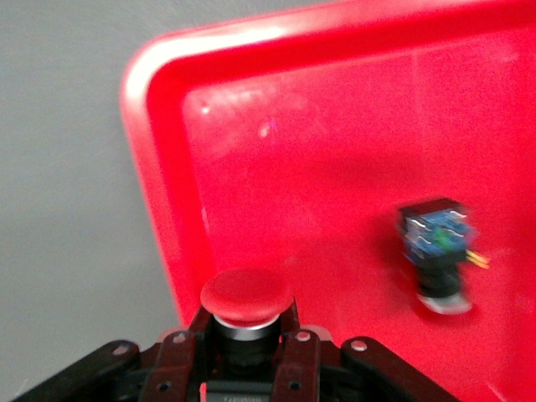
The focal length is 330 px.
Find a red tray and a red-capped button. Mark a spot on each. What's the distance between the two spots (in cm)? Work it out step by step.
Red tray: pixel (283, 131), depth ≈ 20.7 cm
Red-capped button: pixel (244, 296), depth ≈ 13.0 cm
Offset in the image plane ≈ 8.5 cm
Depth offset = 20.7 - 13.0 = 7.7 cm
Total distance = √(offset in the image plane² + depth offset²) = √(8.5² + 7.7²) = 11.5 cm
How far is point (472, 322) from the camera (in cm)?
24.3
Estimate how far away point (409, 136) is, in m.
0.206
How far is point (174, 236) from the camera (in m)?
0.203
